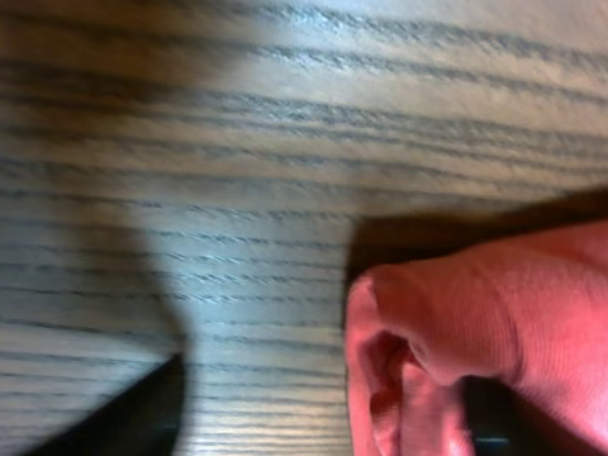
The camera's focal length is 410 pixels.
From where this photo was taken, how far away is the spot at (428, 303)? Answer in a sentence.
Relative to the camera, the spot at (428, 303) sits at a depth of 3.3 in.
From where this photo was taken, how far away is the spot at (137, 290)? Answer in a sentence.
Relative to the camera, the spot at (137, 290) sits at a depth of 3.5 in.
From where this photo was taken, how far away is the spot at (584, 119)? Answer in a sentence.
Relative to the camera, the spot at (584, 119) sits at a depth of 3.6 in.
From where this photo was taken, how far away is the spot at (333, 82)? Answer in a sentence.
Relative to the camera, the spot at (333, 82) sits at a depth of 3.0 in.
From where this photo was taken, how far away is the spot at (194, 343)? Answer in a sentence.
Relative to the camera, the spot at (194, 343) sits at a depth of 3.9 in.
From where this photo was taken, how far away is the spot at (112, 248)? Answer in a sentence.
Relative to the camera, the spot at (112, 248) sits at a depth of 3.2 in.
